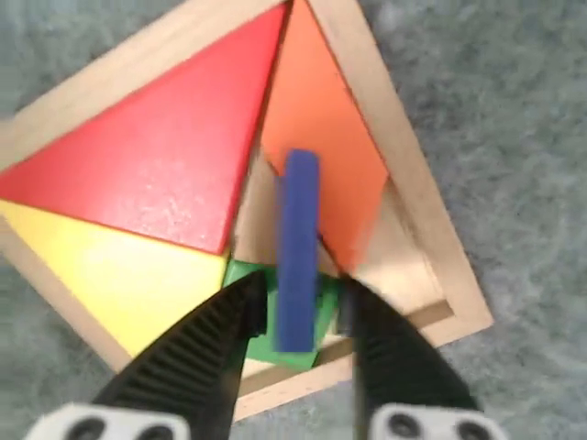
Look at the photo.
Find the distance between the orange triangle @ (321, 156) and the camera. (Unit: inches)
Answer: 4.1 inches
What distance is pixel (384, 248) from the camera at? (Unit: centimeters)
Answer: 12.3 centimeters
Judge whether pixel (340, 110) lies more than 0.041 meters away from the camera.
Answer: yes
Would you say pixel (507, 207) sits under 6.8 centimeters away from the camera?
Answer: no
